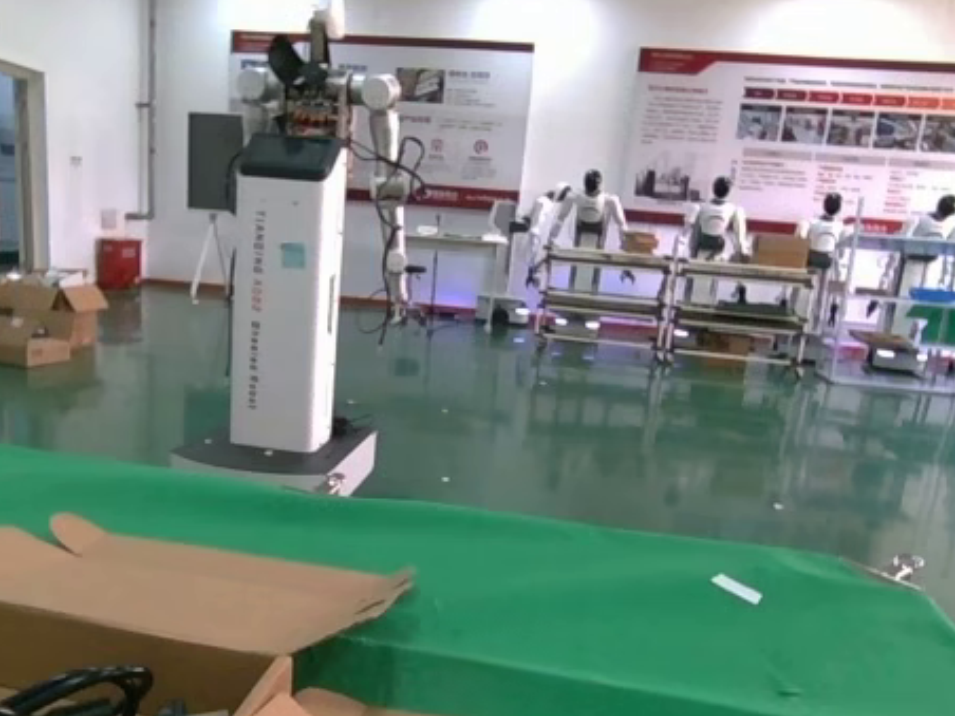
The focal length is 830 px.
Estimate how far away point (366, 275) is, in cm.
633.5
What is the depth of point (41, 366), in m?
4.700
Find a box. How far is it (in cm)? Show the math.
Location: (774, 252)
Edges: (756, 248), (808, 253)
Apparent size = √((808 − 756)² + (253 − 248)²) = 52 px
Actual size ≈ 34.1 cm
Depth = focal length × actual size / apparent size = 830 × 34.1 / 52 = 544.3 cm
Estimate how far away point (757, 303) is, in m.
5.816
